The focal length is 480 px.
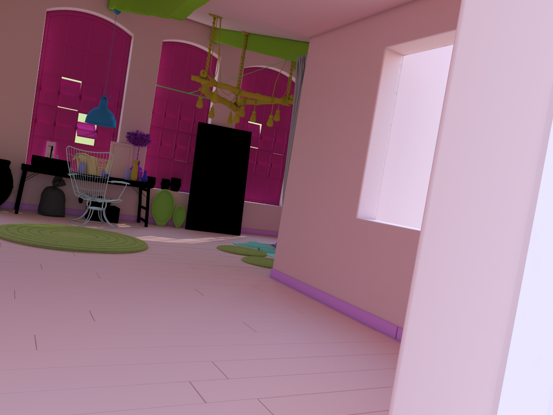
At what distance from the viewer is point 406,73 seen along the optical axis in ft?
15.8

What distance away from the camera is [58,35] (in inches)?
339

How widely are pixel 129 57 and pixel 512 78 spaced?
9.34m

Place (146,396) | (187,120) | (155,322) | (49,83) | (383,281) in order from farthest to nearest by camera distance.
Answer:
(187,120)
(49,83)
(383,281)
(155,322)
(146,396)

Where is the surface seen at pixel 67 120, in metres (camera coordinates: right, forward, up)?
(-3.86, 8.86, 1.72)

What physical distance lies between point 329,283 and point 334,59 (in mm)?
2435

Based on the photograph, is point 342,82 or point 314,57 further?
point 314,57

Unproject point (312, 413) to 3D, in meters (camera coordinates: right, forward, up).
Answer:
(0.18, 2.39, -1.00)

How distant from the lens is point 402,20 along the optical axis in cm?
438

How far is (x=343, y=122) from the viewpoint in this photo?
497 cm

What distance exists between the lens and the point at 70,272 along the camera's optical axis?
4482 mm

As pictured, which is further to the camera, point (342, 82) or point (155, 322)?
point (342, 82)

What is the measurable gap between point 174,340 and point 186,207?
7.00 m

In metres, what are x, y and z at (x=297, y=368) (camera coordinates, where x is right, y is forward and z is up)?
(0.13, 2.97, -0.96)

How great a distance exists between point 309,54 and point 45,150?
18.3 ft

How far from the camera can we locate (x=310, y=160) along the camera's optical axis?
5.43 m

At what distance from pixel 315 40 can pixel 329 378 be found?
13.4 feet

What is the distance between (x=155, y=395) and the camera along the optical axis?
2.31m

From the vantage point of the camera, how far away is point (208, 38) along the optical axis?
974 cm

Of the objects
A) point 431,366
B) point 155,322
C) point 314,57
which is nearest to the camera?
point 431,366

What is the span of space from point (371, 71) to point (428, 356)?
163 inches

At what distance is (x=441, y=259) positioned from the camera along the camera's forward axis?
0.95 m

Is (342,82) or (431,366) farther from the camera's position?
(342,82)
